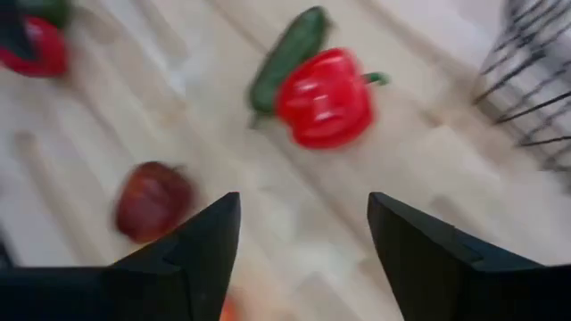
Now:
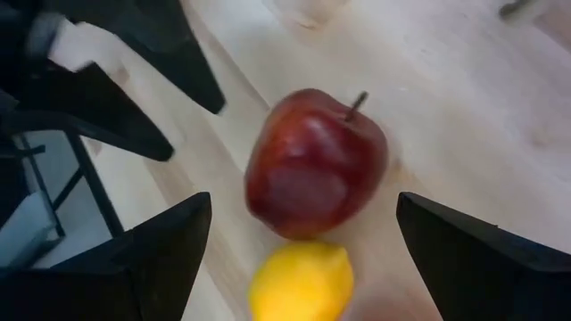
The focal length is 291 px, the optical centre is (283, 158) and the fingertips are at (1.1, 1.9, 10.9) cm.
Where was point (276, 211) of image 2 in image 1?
[132, 229]
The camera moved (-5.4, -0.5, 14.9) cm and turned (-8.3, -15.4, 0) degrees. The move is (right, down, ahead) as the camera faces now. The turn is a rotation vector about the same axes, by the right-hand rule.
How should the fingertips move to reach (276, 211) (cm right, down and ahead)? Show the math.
In image 1: (132, 229)
Lens distortion: small
Corrected for the turn = (132, 229) rotated by (8.3, 15.4, 0) degrees = (223, 181)
Disparity in x = 223 - 276 = -53 px
Pixels from centre = 223 - 283 = -60 px
Depth = (focal length * move right - pixels from centre * move ahead) / disparity = (291 * (-5.4) - (-60) * 14.9) / (-53) = (-1571.4 - (-894)) / (-53) = -677.4 / (-53) = 12.8 cm
Right of the camera = (x - centre x) * depth / focal length = (276 - 283) * 12.8 / 291 = -0.3 cm
Down from the camera = (y - centre y) * depth / focal length = (211 - 158) * 12.8 / 291 = 2.3 cm
Offset = (right, down, depth) - fingertips = (-0.3, 2.3, 12.8) - (1.1, 1.9, 10.9) = (-1.4, 0.4, 1.9) cm
Between the fingers? no
